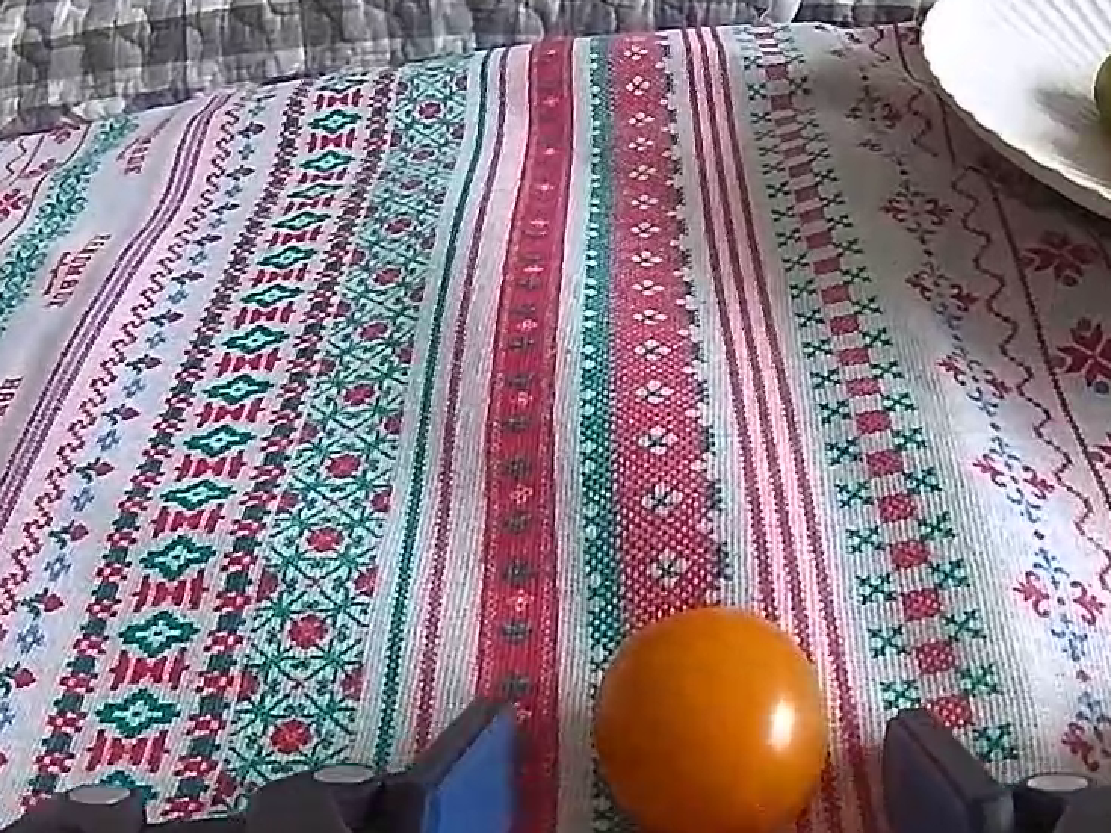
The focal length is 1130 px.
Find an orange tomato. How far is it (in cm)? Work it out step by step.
Pixel: (714, 730)
Edge pixels: (591, 732), (829, 732)
Apparent size = 829 − 591 = 238 px
True size ≈ 3.2 cm
Distance from the camera = focal length × true size ÷ apparent size = 1130 × 3.2 ÷ 238 = 15.2 cm
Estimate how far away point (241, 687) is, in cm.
17.7
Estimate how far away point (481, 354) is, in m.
0.23
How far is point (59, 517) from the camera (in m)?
0.21
